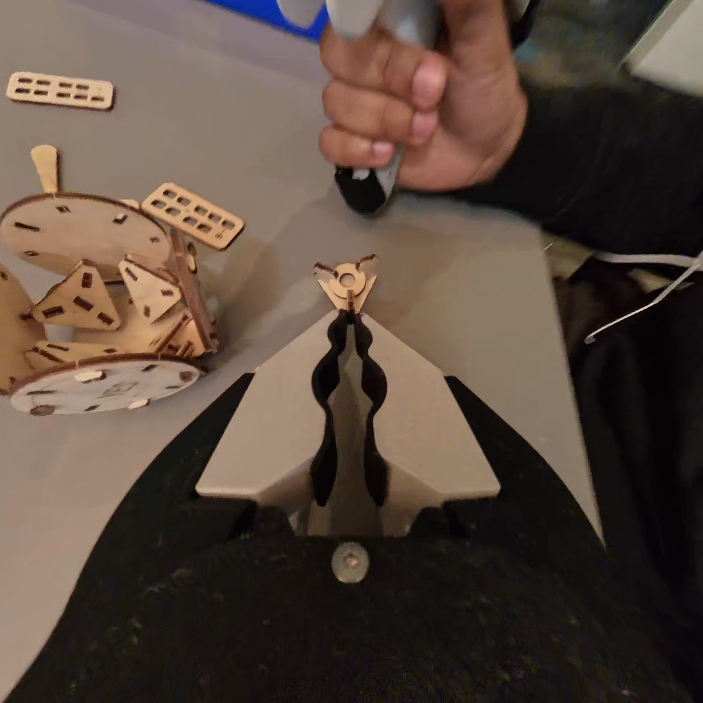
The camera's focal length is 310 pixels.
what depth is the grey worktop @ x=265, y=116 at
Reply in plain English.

Measured from the camera, the grey worktop @ x=265, y=116 is 23.5cm away.

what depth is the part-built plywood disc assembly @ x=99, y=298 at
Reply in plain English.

Measured from the camera, the part-built plywood disc assembly @ x=99, y=298 is 13.9cm away.

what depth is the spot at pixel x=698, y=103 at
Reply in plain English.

Measured from the camera, the spot at pixel x=698, y=103 is 21.5cm away.

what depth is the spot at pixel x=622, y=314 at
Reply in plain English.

Measured from the camera, the spot at pixel x=622, y=314 is 29.8cm away.

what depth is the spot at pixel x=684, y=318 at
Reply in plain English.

Measured from the camera, the spot at pixel x=684, y=318 is 22.4cm away.

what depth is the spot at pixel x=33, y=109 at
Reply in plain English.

Measured from the camera, the spot at pixel x=33, y=109 is 19.5cm away.

